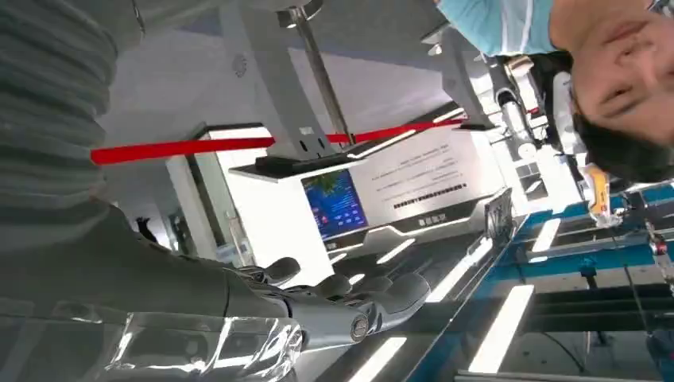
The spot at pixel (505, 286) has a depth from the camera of 4.2 m.
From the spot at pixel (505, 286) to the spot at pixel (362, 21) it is 3.5 m.
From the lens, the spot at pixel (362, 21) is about 2.4 m away.
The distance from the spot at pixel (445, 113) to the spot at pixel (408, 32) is 4.0 m.
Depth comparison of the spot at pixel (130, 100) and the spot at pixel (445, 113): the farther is the spot at pixel (445, 113).
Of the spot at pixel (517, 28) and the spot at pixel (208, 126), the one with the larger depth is the spot at pixel (208, 126).
